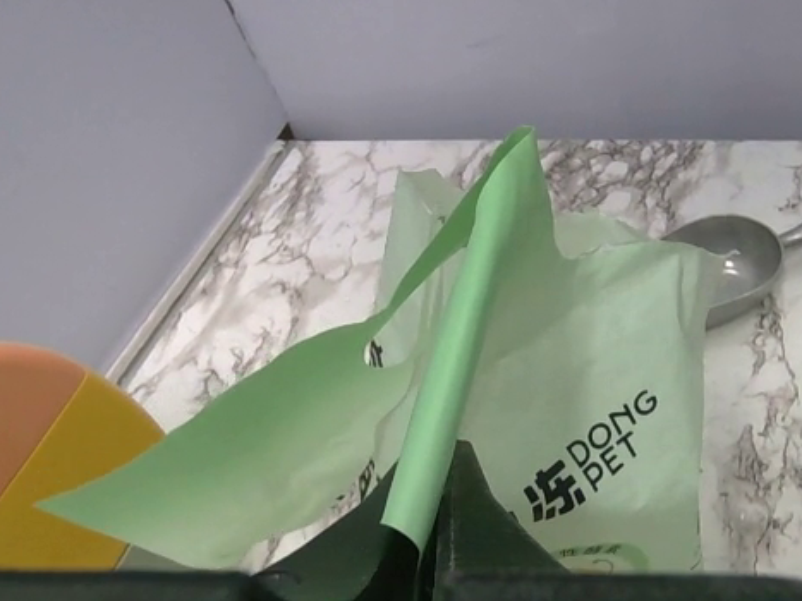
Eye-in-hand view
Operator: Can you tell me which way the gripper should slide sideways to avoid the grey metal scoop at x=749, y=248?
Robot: Left
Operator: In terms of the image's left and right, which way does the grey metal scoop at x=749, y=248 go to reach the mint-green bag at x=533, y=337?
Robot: Left
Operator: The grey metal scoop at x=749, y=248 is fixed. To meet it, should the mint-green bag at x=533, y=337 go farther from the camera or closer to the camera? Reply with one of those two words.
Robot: Farther
